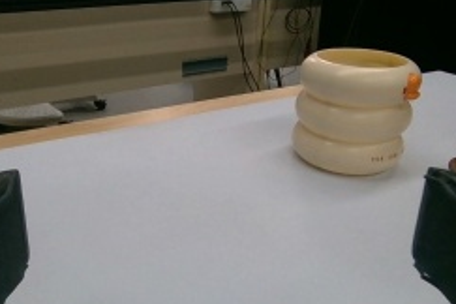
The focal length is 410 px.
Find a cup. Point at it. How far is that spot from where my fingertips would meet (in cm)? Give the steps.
Where the fingertips would meet: at (209, 186), depth ≈ 11.4 cm
Cup: at (353, 111), depth ≈ 34.5 cm
Forward = object depth − fingertip depth = 34.5 − 11.4 = 23.1 cm
Right of the fingertips ≈ 14.2 cm
Down from the fingertips ≈ -4.8 cm
Straight-line distance = √(forward² + right² + down²) = √(23.1² + 14.2² + (-4.8)²) = 27.5 cm
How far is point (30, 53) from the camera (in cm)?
139.9
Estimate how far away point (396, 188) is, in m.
0.354
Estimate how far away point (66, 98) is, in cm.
153.2
